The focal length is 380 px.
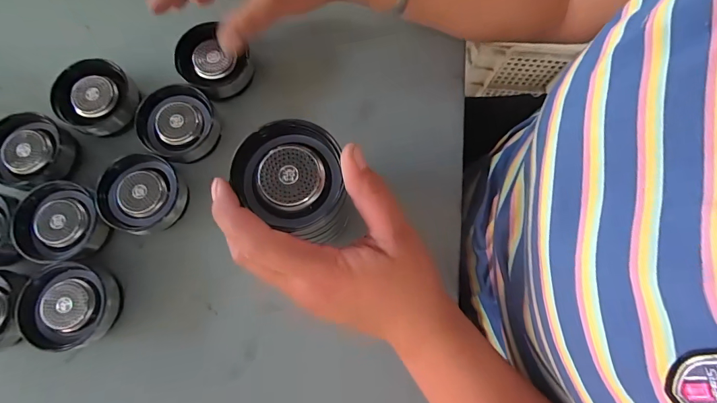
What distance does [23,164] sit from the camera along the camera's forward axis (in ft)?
1.09

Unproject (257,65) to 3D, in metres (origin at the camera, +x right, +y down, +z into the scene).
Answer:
(-0.098, -0.132, 0.366)

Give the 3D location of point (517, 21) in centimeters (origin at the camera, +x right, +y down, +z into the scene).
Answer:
(14.7, -16.6, 34.9)

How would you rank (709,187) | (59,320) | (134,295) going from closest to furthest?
(709,187) → (59,320) → (134,295)

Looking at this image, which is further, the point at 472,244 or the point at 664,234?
the point at 472,244

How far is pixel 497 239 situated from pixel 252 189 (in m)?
0.20

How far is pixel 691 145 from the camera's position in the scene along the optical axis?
18.3 cm

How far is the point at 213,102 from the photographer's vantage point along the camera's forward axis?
36.3cm

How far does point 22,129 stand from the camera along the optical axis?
338 mm

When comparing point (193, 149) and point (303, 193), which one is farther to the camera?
point (193, 149)

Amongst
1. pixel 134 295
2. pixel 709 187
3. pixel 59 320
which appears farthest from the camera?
pixel 134 295

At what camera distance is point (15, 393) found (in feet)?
1.01

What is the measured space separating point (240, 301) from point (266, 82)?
0.21m

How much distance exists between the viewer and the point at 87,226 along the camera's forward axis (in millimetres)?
321

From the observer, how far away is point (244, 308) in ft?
1.06

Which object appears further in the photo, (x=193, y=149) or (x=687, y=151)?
(x=193, y=149)

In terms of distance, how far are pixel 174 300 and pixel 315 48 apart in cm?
26.9

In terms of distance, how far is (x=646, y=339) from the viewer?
0.17 m

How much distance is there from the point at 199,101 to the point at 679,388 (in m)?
0.38

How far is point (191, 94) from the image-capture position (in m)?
0.35

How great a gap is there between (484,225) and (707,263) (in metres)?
0.19

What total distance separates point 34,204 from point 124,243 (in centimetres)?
7.3

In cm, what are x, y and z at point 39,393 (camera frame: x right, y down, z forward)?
(-26.3, 15.8, 31.1)
